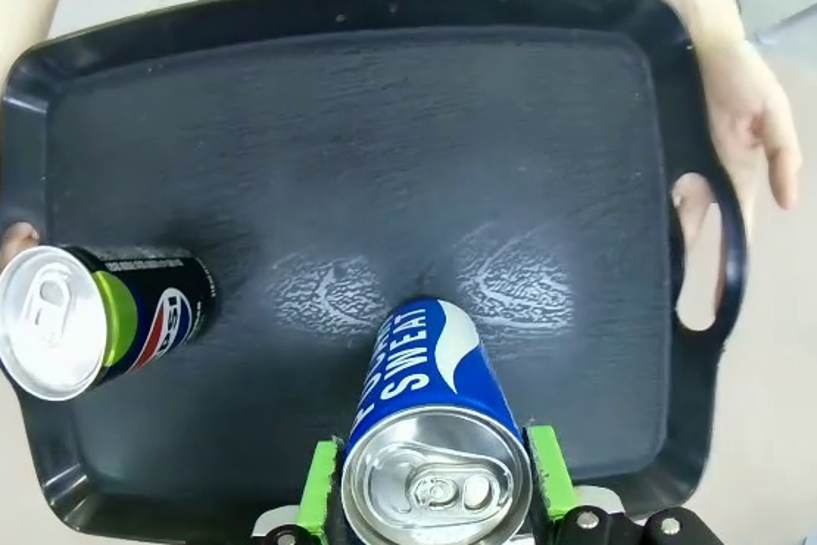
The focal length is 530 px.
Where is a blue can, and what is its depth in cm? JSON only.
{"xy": [434, 475], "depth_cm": 12.9}
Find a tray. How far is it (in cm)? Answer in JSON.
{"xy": [362, 146], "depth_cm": 25.9}
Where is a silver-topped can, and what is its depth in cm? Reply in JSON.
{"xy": [81, 318], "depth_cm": 14.8}
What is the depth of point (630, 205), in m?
0.26
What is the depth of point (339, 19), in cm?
24.4
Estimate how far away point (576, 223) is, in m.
0.26
